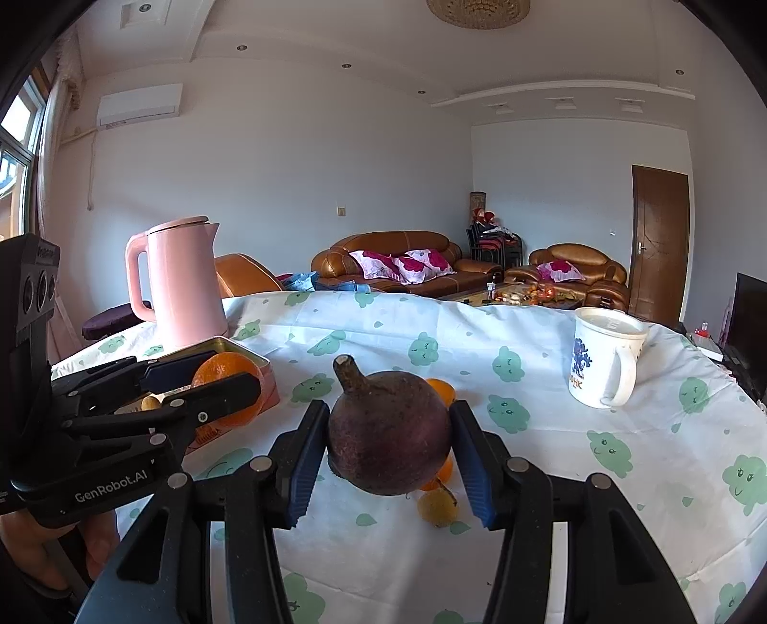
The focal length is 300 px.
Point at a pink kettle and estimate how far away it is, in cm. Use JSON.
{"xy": [187, 313], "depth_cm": 40.8}
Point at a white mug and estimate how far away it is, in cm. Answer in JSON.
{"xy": [608, 341], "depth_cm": 23.7}
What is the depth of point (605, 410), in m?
0.259
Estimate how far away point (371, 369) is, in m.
0.371
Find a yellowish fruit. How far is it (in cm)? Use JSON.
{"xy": [437, 508], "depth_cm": 16.0}
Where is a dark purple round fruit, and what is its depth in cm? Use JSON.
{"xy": [389, 423], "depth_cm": 9.2}
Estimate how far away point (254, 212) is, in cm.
232.1
